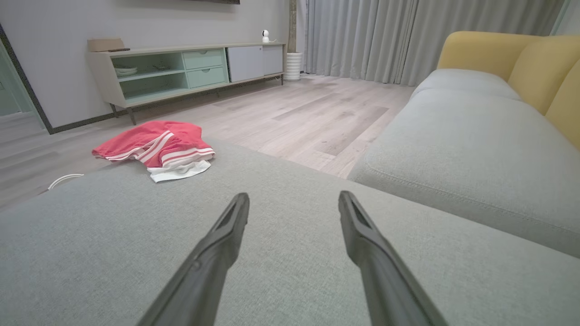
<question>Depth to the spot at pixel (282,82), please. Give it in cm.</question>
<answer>305.2cm</answer>
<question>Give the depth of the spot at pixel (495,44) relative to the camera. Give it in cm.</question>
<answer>185.3cm</answer>
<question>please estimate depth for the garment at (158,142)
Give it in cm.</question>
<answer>41.3cm</answer>
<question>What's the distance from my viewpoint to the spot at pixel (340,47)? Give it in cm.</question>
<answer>345.1cm</answer>
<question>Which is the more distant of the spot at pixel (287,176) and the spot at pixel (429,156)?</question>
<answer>the spot at pixel (429,156)</answer>
